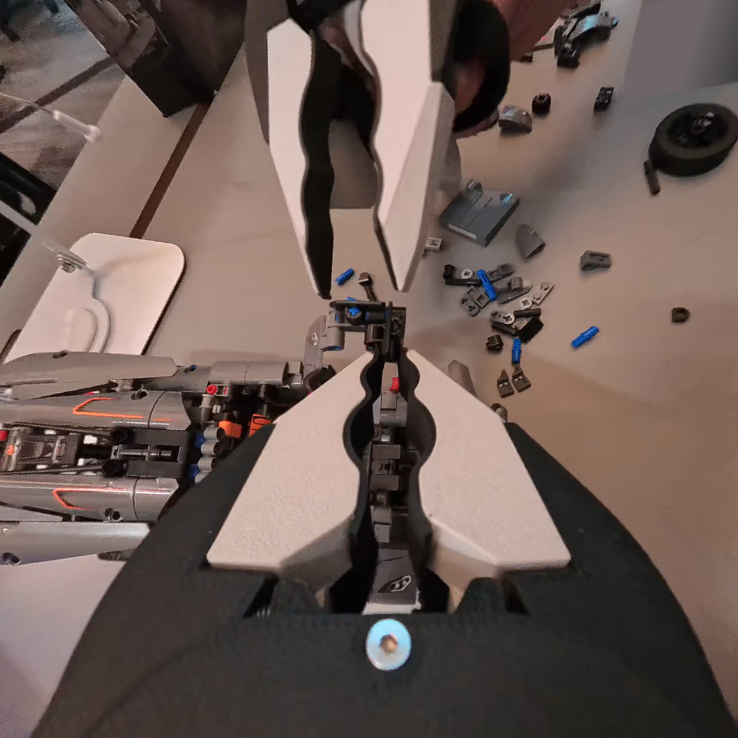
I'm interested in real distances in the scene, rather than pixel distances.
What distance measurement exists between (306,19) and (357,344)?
162 mm

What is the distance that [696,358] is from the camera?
0.618 feet

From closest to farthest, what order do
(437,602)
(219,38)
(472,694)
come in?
(472,694) < (437,602) < (219,38)

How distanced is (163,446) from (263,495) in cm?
15.6

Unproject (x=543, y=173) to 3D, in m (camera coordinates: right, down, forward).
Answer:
(0.124, -0.136, 0.260)

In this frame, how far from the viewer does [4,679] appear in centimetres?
26.3

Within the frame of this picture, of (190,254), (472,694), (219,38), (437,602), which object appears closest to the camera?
(472,694)

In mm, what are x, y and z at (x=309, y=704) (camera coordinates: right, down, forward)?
(-7, 41, 42)

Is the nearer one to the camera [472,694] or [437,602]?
[472,694]

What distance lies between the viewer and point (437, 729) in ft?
0.128

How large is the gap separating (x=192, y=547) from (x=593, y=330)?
221mm

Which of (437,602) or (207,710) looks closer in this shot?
(207,710)

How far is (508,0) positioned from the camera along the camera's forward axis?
0.500 feet

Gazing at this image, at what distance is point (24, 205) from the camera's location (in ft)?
3.423

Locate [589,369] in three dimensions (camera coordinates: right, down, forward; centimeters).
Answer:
(12.9, 0.1, 20.5)

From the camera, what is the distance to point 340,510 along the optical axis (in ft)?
0.233

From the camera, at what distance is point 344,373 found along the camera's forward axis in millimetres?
117

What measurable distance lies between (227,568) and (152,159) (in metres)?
0.496

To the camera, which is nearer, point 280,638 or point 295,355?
point 280,638

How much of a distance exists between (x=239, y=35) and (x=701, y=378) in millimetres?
558

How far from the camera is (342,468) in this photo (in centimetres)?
8.1

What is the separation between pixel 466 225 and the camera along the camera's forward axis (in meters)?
0.258

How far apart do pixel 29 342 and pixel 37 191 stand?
3.019ft
